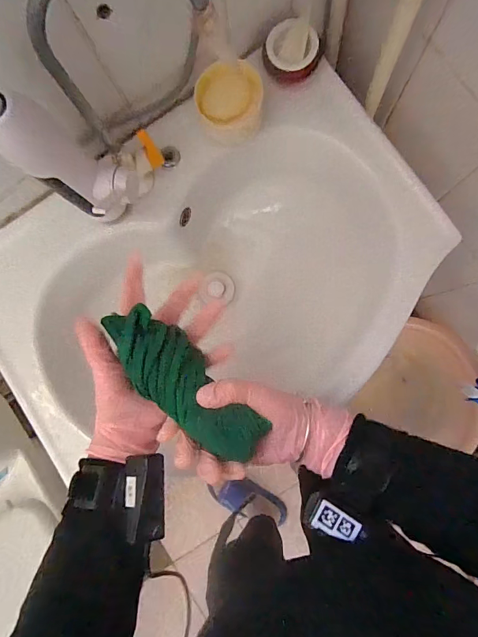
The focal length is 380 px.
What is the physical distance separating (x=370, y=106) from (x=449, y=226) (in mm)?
201

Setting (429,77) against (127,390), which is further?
(429,77)

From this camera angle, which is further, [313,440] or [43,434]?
[43,434]

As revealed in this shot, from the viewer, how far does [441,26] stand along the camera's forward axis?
16.17 inches

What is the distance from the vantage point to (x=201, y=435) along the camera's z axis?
1.082 feet

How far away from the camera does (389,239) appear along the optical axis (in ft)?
1.60

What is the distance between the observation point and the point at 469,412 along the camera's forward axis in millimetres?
849

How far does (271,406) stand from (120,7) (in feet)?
1.34

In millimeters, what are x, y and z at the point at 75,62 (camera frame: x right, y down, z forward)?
(-161, -253, 372)

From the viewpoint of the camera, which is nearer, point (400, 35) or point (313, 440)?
point (313, 440)

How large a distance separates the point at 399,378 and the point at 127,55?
0.88m

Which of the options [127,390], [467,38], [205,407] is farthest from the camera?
[467,38]

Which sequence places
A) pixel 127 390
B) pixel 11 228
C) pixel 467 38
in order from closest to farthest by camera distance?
pixel 127 390, pixel 467 38, pixel 11 228

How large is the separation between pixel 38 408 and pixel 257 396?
0.34 metres

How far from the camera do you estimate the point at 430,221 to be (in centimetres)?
47.8

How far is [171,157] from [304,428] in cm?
39.3

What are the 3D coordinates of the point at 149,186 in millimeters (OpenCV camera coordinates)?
(-123, -183, 518)

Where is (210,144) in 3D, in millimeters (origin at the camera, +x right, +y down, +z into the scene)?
(-39, -239, 515)

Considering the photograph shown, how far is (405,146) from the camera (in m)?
0.58

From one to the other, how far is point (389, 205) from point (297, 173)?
0.13m

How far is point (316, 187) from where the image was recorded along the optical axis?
1.705ft

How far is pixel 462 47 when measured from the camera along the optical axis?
1.323 feet

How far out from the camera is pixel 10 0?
12.39 inches
